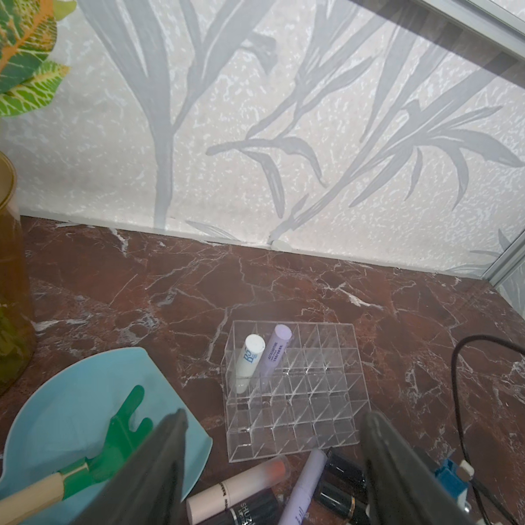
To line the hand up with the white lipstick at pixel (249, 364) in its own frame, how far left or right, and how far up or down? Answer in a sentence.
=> To line the gripper up with the white lipstick at pixel (249, 364) in its own frame, it should move 21mm left and 113mm down.
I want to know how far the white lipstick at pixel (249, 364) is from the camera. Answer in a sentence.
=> The white lipstick at pixel (249, 364) lies at roughly 270mm from the camera.
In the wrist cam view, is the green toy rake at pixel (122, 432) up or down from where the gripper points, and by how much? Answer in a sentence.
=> Measured in the wrist cam image, the green toy rake at pixel (122, 432)'s vertical distance from the end effector's aim line is 148mm down.
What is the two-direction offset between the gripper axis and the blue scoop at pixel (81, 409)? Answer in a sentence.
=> The alignment correction needed for the blue scoop at pixel (81, 409) in the gripper's own frame is 170mm left and 141mm down.
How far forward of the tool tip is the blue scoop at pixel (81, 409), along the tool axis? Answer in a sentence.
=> Counting only the direction the gripper points, the blue scoop at pixel (81, 409) is ahead of the jaw tips by 117mm.
